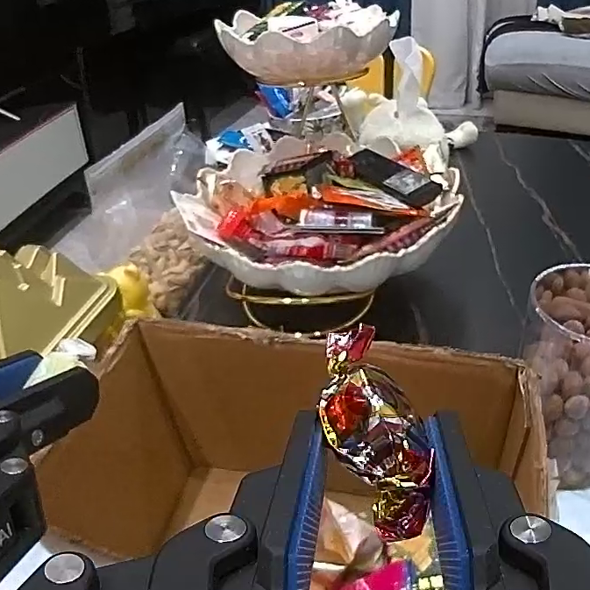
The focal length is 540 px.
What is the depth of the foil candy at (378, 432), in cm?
11.3
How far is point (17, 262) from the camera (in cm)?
35.0
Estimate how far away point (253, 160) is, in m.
0.622
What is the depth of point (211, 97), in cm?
200.5
